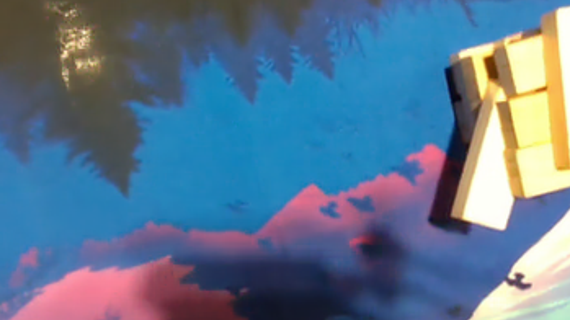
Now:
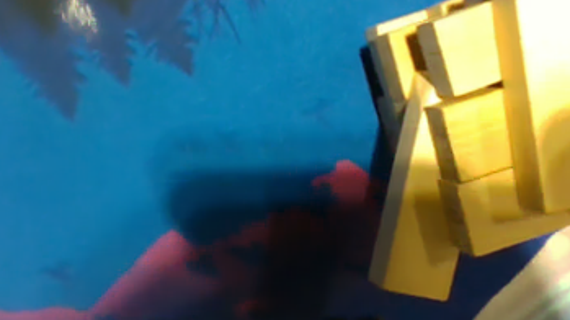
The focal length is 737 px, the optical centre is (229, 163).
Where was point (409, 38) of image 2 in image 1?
[485, 58]
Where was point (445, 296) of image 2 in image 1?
[503, 226]
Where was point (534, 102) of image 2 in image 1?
[567, 100]
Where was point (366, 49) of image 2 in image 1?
[450, 69]
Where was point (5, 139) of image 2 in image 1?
[209, 114]
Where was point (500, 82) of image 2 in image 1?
[545, 87]
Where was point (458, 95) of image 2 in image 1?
[519, 93]
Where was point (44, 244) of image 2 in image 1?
[229, 186]
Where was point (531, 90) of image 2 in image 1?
[565, 92]
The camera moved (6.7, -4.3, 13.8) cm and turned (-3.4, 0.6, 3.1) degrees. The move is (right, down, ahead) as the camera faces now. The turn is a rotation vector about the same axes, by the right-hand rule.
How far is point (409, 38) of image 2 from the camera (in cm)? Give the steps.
Match in image 1: (485, 58)
Lens distortion: small
Without the rotation = (485, 58) rotated by (3.4, -0.6, -3.1) degrees = (472, 0)
Parallax in x = 472 − 409 = 63 px
Pixels from centre = 472 − 229 = 243 px
Depth = (focal length × move right − pixels from centre × move ahead) ÷ parallax = (737 × 6.7 − 243 × 13.8) ÷ 63 = (4937.9 − 3353.4) ÷ 63 = 1584.5 ÷ 63 = 25.2 cm
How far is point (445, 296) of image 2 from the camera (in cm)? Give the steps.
Match in image 1: (503, 226)
Lens distortion: small
Without the rotation = (503, 226) rotated by (3.4, -0.6, -3.1) degrees = (495, 167)
Parallax in y = 167 − 296 = -129 px
Pixels from centre = 167 − 163 = 4 px
Depth = (focal length × move down − pixels from centre × move ahead) ÷ parallax = (737 × (-4.3) − 4 × 13.8) ÷ (-129) = (-3169.1 − 55.2) ÷ (-129) = -3224.3 ÷ (-129) = 25.0 cm
